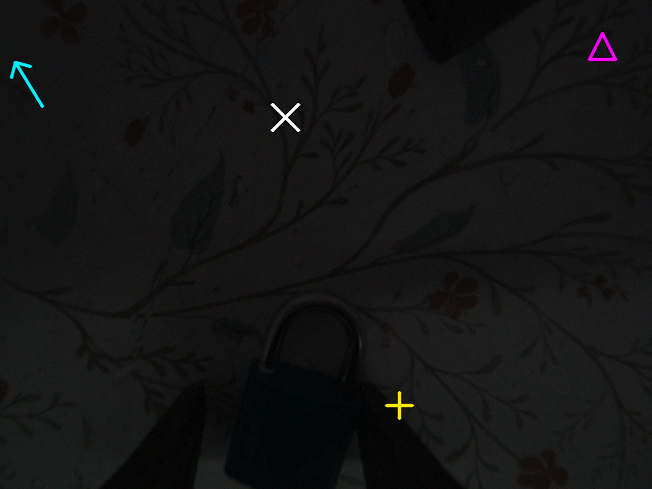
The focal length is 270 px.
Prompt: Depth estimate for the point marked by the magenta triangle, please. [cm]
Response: 9.6

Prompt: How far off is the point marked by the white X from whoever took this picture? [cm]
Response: 8.3

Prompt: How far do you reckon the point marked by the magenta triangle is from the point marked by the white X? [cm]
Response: 9.6

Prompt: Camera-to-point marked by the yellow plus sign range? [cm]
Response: 10.4

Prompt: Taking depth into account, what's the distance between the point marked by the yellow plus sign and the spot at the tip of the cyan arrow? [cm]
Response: 16.3

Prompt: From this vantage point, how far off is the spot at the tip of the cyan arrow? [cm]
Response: 6.7

